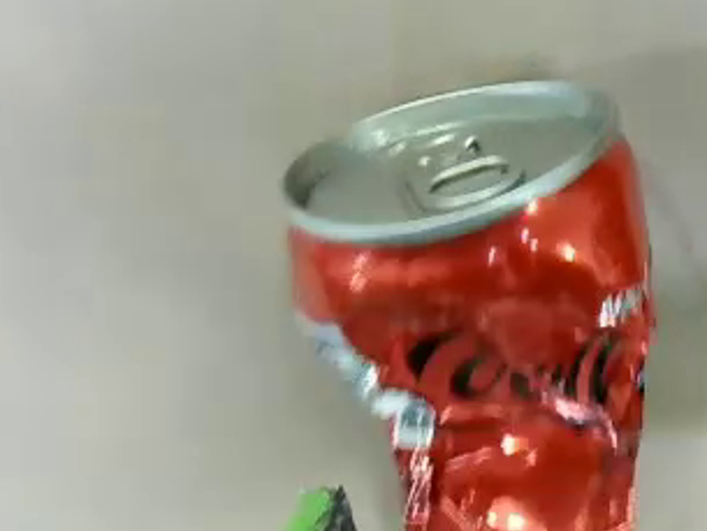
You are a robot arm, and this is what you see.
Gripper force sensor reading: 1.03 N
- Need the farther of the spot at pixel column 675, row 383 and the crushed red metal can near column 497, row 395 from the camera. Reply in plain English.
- Of the spot at pixel column 675, row 383 and the crushed red metal can near column 497, row 395, the camera is farther from the spot at pixel column 675, row 383.
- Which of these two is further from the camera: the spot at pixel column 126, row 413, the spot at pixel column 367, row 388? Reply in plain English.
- Of the spot at pixel column 126, row 413 and the spot at pixel column 367, row 388, the one farther from the camera is the spot at pixel column 126, row 413.
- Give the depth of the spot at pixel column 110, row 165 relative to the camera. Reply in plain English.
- Along the camera's viewing axis, the spot at pixel column 110, row 165 is 15.7 centimeters out.
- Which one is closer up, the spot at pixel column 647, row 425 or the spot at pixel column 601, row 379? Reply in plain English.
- Comparing the spot at pixel column 647, row 425 with the spot at pixel column 601, row 379, the nearer to the camera is the spot at pixel column 601, row 379.
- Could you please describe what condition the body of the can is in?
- The can's body is crushed and dented.
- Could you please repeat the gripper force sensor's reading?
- It reads 1.03 N.
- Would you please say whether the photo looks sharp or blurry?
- The photo looks rather blurry and soft.
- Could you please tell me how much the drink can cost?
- I can't tell what the can cost from this photo.
